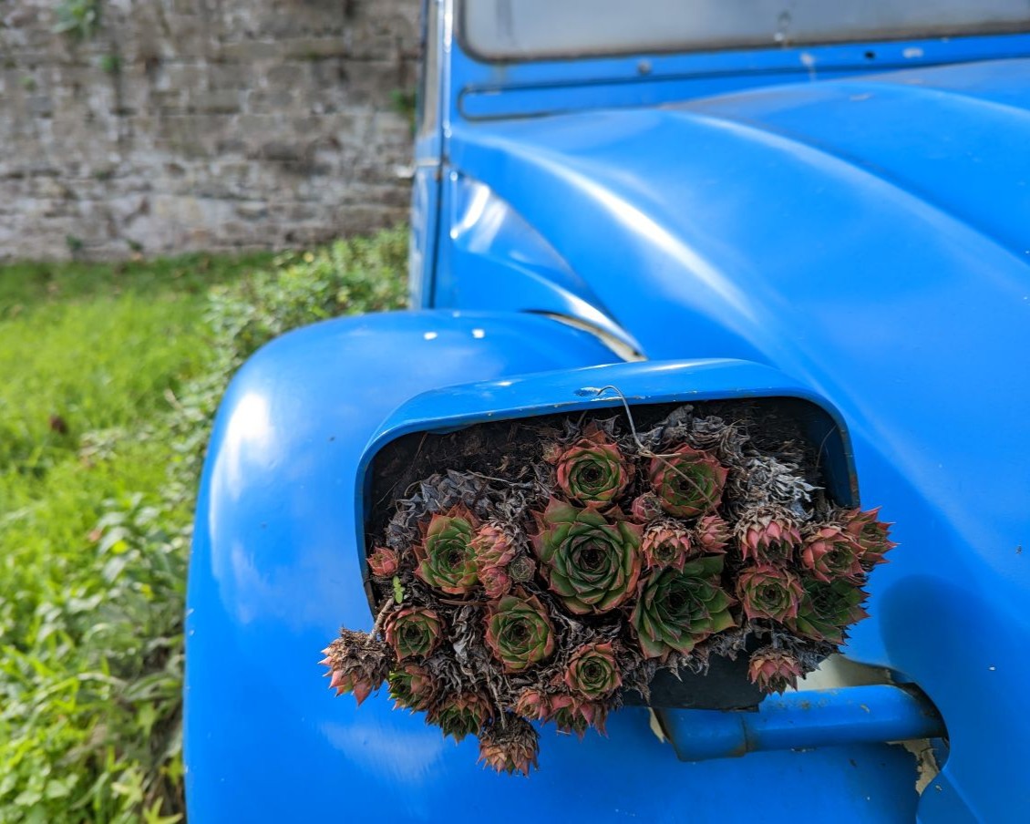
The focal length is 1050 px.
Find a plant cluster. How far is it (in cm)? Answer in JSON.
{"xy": [606, 579], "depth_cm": 38.1}
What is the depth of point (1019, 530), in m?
0.39
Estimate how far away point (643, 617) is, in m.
0.38
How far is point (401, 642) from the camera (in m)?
0.40
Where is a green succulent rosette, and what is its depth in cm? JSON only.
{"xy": [587, 557], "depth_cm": 38.7}
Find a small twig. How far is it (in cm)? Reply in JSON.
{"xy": [641, 444], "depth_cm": 40.3}
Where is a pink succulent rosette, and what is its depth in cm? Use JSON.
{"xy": [592, 469], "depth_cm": 39.2}
